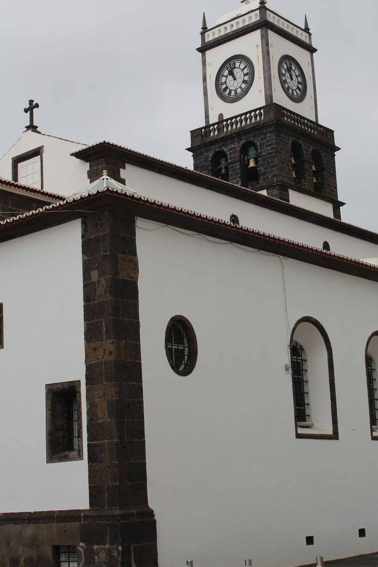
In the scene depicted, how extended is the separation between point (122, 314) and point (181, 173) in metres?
9.03

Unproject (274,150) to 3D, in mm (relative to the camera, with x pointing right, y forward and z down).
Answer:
(2830, 29705, -4416)

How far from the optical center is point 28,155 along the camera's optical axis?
2314cm

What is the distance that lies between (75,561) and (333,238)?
15228 mm

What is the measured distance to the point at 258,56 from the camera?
103 feet

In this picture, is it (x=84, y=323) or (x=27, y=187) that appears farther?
(x=27, y=187)

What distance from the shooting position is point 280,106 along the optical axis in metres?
30.5

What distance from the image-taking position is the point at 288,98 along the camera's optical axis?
3167 cm

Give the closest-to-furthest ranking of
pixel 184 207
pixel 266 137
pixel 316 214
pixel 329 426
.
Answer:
pixel 329 426 < pixel 184 207 < pixel 316 214 < pixel 266 137

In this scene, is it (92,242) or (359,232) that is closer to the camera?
(92,242)

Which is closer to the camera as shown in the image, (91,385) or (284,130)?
(91,385)

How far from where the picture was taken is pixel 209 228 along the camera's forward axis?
14.1 metres

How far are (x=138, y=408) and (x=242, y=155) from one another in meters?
19.7

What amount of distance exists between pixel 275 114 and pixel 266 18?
3.84m

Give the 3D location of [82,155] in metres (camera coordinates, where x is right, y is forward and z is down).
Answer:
(-2.27, 19.23, -2.73)

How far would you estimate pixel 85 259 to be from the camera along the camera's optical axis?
12678 mm

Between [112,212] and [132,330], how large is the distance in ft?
5.48

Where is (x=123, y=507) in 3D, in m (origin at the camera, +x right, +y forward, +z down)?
(-0.86, 11.70, 2.92)

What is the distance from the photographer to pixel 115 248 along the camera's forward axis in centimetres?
1243

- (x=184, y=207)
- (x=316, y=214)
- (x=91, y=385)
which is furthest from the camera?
(x=316, y=214)

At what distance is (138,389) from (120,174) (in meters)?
7.92

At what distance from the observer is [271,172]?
29.5 meters

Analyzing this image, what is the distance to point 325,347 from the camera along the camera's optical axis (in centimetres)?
1639
